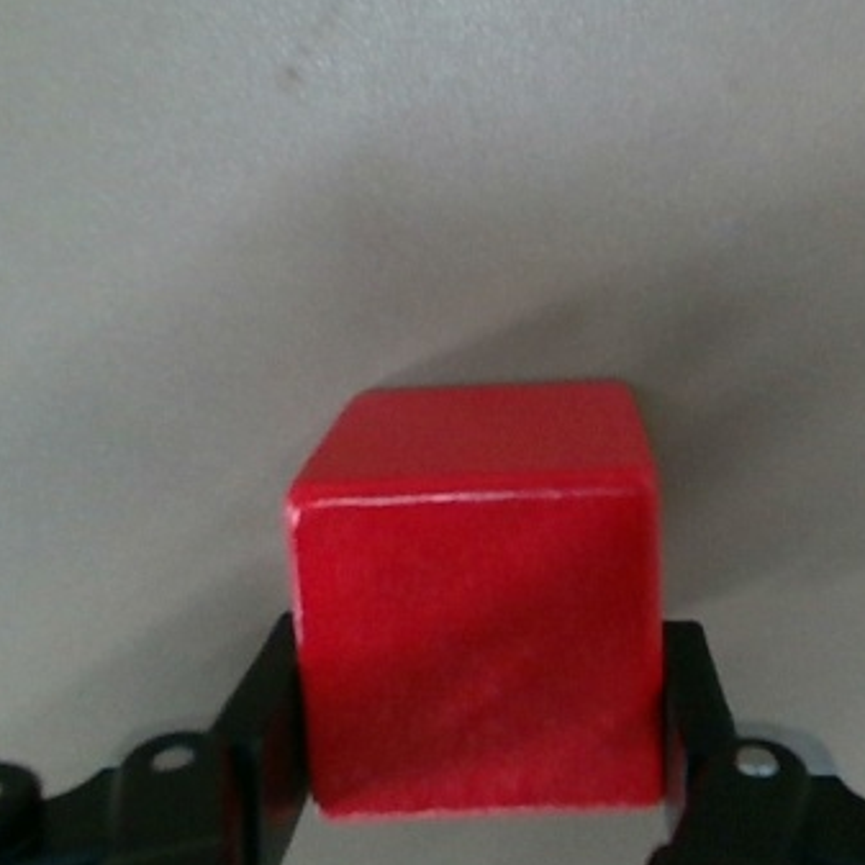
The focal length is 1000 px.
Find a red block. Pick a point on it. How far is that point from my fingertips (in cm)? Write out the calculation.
Where the fingertips would meet: pixel (489, 669), depth ≈ 16.4 cm
Red block: pixel (473, 524), depth ≈ 12.9 cm
Ahead = object depth − fingertip depth = 12.9 − 16.4 = -3.5 cm
Right of the fingertips ≈ 0.0 cm
Down from the fingertips ≈ -3.2 cm
Total distance = √(ahead² + right² + down²) = √((-3.5)² + 0.0² + (-3.2)²) = 4.7 cm
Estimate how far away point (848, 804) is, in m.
0.113
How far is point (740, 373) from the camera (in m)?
0.171
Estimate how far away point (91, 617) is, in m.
0.173
